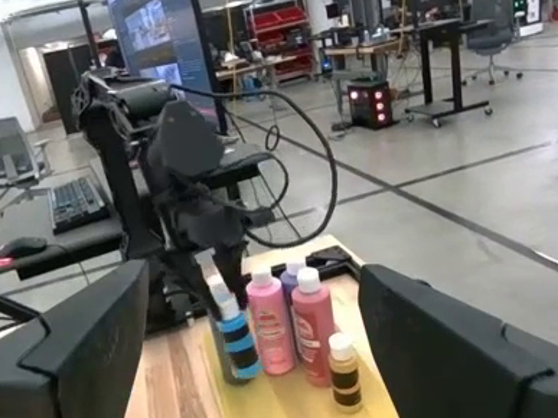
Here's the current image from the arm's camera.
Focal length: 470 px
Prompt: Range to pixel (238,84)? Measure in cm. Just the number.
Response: 602

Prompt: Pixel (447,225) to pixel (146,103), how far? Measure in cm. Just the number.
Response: 275

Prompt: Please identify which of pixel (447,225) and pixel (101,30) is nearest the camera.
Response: pixel (447,225)

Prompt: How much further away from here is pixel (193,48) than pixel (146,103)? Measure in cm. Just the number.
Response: 55

